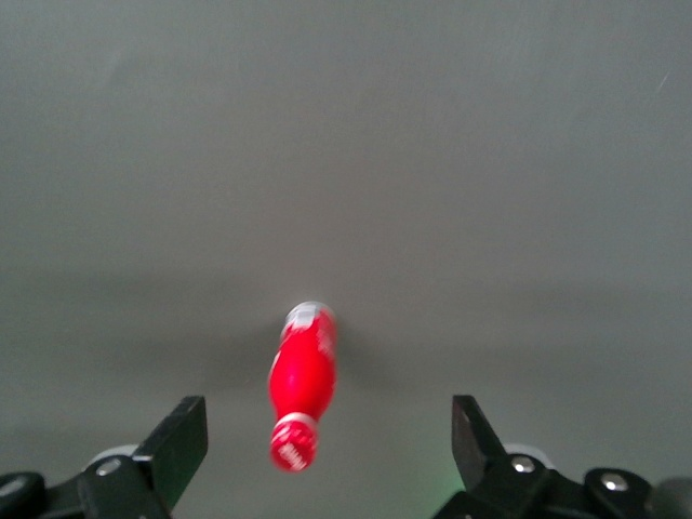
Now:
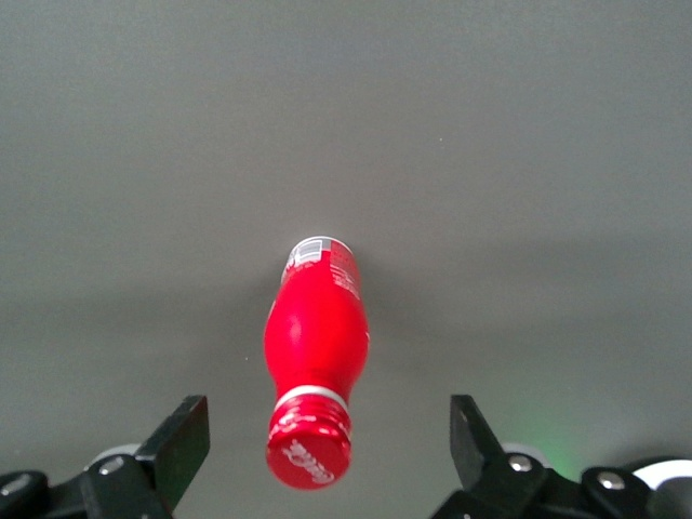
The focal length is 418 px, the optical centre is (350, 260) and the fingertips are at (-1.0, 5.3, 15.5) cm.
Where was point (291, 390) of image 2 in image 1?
[286, 416]
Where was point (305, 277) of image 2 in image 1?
[298, 340]
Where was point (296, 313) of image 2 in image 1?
[291, 366]
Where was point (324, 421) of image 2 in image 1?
[304, 434]
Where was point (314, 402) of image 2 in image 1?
[299, 423]
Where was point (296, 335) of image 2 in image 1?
[292, 380]
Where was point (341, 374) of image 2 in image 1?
[315, 408]
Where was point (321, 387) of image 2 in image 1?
[304, 415]
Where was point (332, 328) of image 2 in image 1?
[312, 379]
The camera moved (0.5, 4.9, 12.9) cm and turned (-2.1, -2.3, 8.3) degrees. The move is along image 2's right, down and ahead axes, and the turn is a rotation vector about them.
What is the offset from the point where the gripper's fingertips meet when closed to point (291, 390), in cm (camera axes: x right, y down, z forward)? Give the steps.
Same point in image 1: (286, 416)
Lens distortion: small
Without the rotation = (286, 416) rotated by (2.1, 2.3, -8.3) degrees = (325, 404)
Parallax in x = 325 - 291 = 34 px
Pixels from centre = 325 - 350 = -25 px
Depth = (focal length × move right - pixels from centre × move ahead) / parallax = (418 × 0.5 - (-25) × 12.9) / 34 = (209 - (-322.5)) / 34 = 531.5 / 34 = 15.6 cm
Right of the camera = (x - centre x) × depth / focal length = (291 - 350) × 15.6 / 418 = -2.2 cm
Down from the camera = (y - centre y) × depth / focal length = (390 - 260) × 15.6 / 418 = 4.9 cm
From the fingertips = (right, down, depth) - fingertips = (-2.2, 4.9, 15.6) - (-1.0, 5.3, 15.5) = (-1.2, -0.4, 0.1) cm
Between the fingers? yes
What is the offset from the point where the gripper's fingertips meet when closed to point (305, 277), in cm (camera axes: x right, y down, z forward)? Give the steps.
Same point in image 1: (298, 340)
Lens distortion: small
Without the rotation = (298, 340) rotated by (2.1, 2.3, -8.3) degrees = (326, 329)
Parallax in y = 329 - 277 = 52 px
Pixels from centre = 329 - 260 = 69 px
Depth = (focal length × move down - pixels from centre × move ahead) / parallax = (418 × 4.9 - 69 × 12.9) / 52 = (2048.2 - 890.1) / 52 = 1158.1 / 52 = 22.3 cm
Right of the camera = (x - centre x) × depth / focal length = (305 - 350) × 22.3 / 418 = -2.4 cm
Down from the camera = (y - centre y) × depth / focal length = (277 - 260) × 22.3 / 418 = 0.9 cm
From the fingertips = (right, down, depth) - fingertips = (-2.4, 0.9, 22.3) - (-1.0, 5.3, 15.5) = (-1.4, -4.4, 6.8) cm
Between the fingers? no
